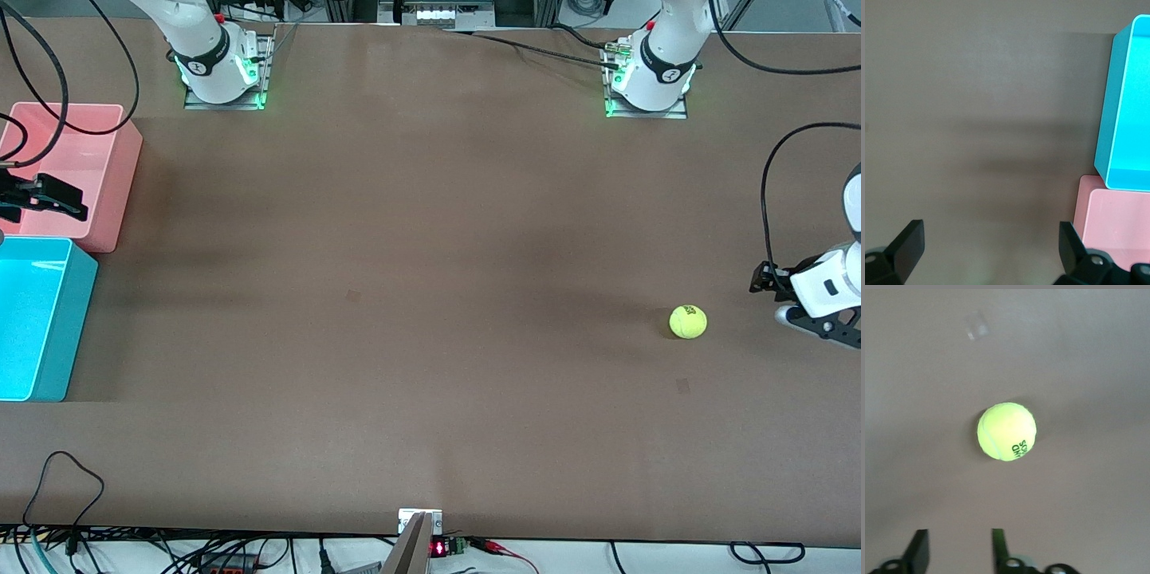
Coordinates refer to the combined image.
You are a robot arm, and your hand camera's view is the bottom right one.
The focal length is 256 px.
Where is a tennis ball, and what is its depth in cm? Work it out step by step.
Position in the image: (1006, 432)
Endpoints: (977, 431), (1036, 431)
Apparent span = 1036 - 977 = 59 px
True span ≈ 6.7 cm
Distance from the camera = focal length · true span / apparent span = 256 · 6.7 / 59 = 29.1 cm
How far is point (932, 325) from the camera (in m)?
0.29
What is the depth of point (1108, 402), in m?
0.33
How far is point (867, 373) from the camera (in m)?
0.30
